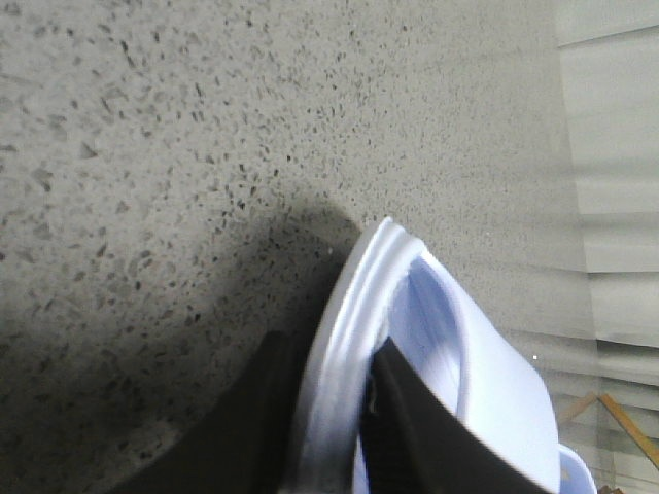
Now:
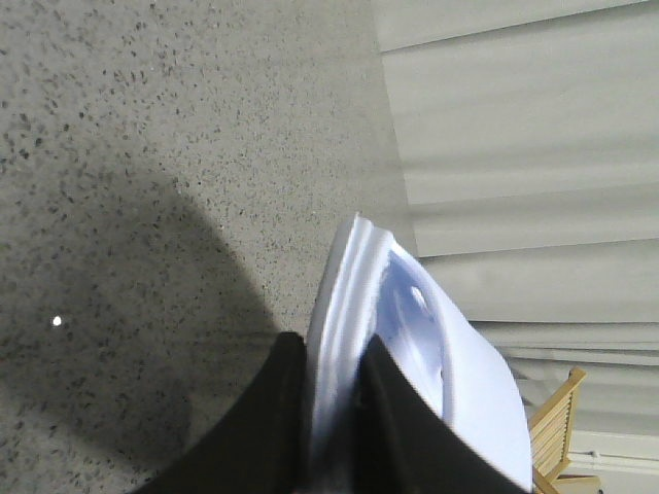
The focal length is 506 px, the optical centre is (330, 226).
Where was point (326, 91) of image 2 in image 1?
[505, 98]
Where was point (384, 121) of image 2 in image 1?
[559, 124]
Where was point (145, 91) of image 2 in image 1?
[342, 124]
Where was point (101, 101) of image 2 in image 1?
[305, 141]
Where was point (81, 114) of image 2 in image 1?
[289, 157]
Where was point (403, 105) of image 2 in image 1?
[581, 104]
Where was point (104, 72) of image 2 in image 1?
[309, 111]
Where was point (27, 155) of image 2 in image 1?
[243, 206]
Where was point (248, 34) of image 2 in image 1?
[435, 48]
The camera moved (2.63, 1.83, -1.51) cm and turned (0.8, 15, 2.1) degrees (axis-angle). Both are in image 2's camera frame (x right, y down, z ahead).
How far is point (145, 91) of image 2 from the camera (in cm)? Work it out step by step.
Same point in image 1: (342, 124)
Lens distortion: small
Corrected for the turn = (342, 124) rotated by (-0.8, -15, -2.1) degrees = (204, 131)
Disparity in x = 204 - 145 = 59 px
Pixels from centre = 204 - 330 = -126 px
Depth = (focal length * move right - pixels from centre * move ahead) / disparity = (506 * 2.63 - (-126) * (-1.51)) / 59 = (1330.78 - 190.26) / 59 = 1140.52 / 59 = 19.3 cm
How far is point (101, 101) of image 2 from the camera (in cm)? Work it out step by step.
Same point in image 1: (305, 141)
Lens distortion: small
Corrected for the turn = (305, 141) rotated by (-0.8, -15, -2.1) degrees = (164, 148)
Disparity in x = 164 - 101 = 63 px
Pixels from centre = 164 - 330 = -166 px
Depth = (focal length * move right - pixels from centre * move ahead) / disparity = (506 * 2.63 - (-166) * (-1.51)) / 63 = (1330.78 - 250.66) / 63 = 1080.12 / 63 = 17.1 cm
